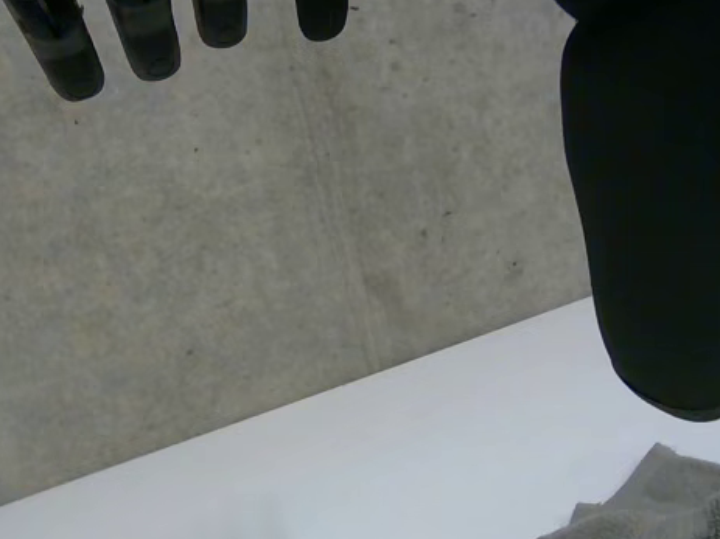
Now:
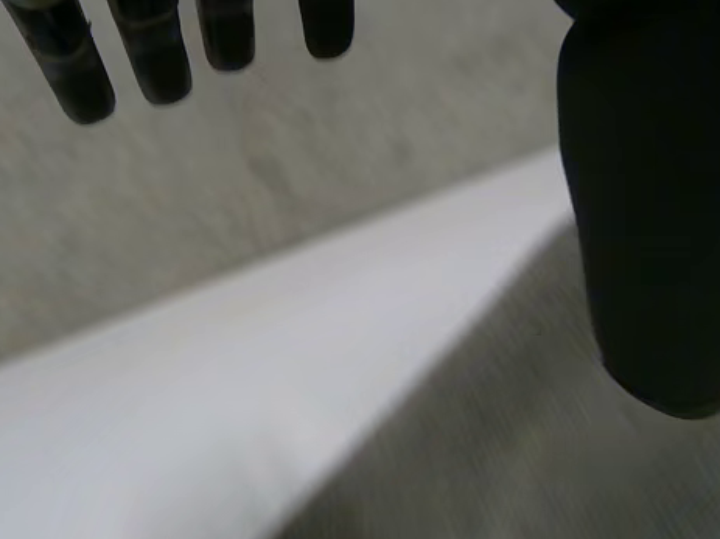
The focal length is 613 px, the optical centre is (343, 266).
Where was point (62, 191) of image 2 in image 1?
[188, 302]
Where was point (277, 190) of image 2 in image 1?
[389, 304]
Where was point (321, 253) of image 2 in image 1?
[430, 372]
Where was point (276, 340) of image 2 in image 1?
[389, 474]
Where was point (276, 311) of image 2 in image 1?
[387, 438]
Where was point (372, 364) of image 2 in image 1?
[494, 519]
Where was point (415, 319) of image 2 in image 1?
[537, 468]
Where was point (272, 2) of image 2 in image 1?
[396, 126]
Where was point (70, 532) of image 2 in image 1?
out of view
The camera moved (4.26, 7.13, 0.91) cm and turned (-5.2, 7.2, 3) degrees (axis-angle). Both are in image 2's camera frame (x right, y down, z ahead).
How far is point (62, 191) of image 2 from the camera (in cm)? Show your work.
Same point in image 1: (188, 302)
Lens distortion: small
Corrected for the turn = (188, 302) rotated by (5.2, -7.2, -3) degrees = (104, 257)
Parallax in y = 257 - 191 = 66 px
Pixels from centre = 257 - 266 = -9 px
Depth = (focal length · move down - pixels from centre · move ahead) / parallax = (613 · 7.13 - (-9) · 0.91) / 66 = (4370.69 - (-8.19)) / 66 = 4378.88 / 66 = 66.3 cm
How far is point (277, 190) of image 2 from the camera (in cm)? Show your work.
Same point in image 1: (389, 304)
Lens distortion: small
Corrected for the turn = (389, 304) rotated by (5.2, -7.2, -3) degrees = (312, 248)
Parallax in y = 248 - 190 = 58 px
Pixels from centre = 248 - 266 = -18 px
Depth = (focal length · move down - pixels from centre · move ahead) / parallax = (613 · 7.13 - (-18) · 0.91) / 58 = (4370.69 - (-16.38)) / 58 = 4387.07 / 58 = 75.6 cm
